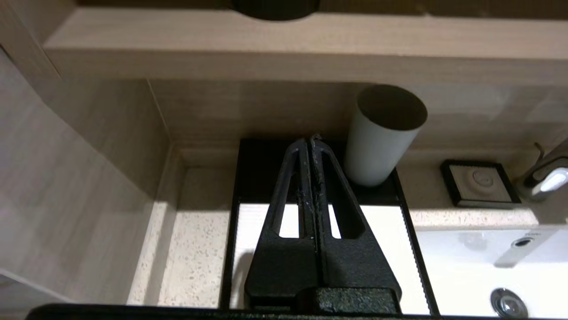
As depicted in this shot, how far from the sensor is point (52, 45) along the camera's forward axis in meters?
0.169

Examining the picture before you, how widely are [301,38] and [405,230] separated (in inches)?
10.69

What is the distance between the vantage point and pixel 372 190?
1.295 feet

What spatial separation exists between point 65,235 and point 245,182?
0.716ft

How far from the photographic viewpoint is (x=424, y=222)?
43.6 centimetres

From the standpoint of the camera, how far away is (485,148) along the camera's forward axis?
0.482 metres

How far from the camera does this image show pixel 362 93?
34.6 centimetres

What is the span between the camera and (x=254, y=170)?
0.424 metres

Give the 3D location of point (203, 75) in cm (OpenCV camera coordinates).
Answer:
(-5.1, -5.6, 18.4)

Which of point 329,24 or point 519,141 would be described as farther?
point 519,141

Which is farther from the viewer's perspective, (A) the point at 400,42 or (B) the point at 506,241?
(B) the point at 506,241

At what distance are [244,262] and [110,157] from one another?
183mm

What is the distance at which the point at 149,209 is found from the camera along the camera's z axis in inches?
14.79

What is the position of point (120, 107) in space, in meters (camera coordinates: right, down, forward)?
(-0.178, -0.061, 0.312)

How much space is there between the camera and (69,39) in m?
0.172

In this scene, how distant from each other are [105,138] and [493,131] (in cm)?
54.2

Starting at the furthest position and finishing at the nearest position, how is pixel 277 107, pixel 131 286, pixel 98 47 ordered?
pixel 277 107 > pixel 131 286 > pixel 98 47

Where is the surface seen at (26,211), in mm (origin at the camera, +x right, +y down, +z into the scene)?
(-179, 33, 199)

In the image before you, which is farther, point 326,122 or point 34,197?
point 326,122

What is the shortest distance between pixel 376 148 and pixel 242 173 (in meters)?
0.191

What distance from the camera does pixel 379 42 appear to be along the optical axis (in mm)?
187

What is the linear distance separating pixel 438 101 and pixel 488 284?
13.26 inches

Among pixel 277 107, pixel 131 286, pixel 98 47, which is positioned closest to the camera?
pixel 98 47
